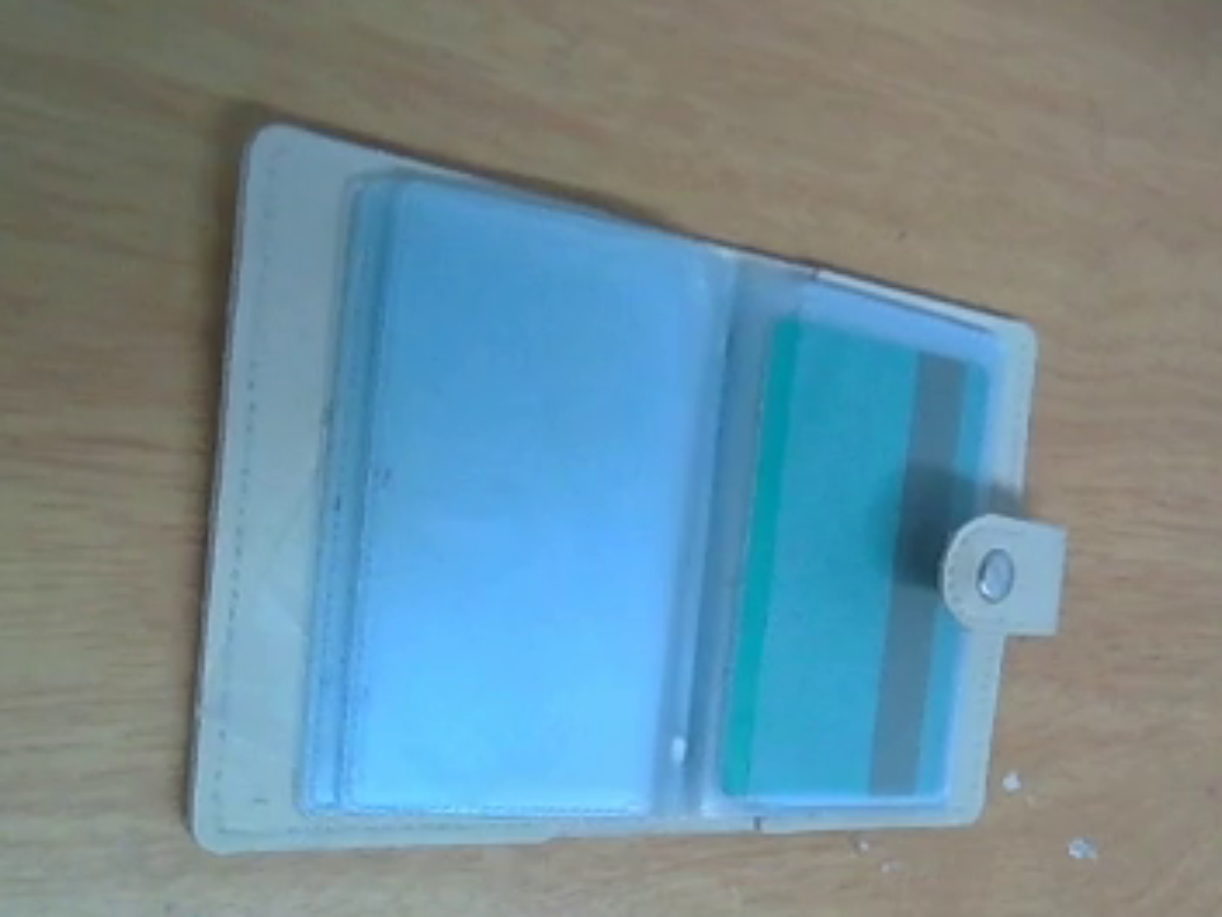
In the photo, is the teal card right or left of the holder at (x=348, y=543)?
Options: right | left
right
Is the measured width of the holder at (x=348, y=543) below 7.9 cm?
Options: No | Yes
No
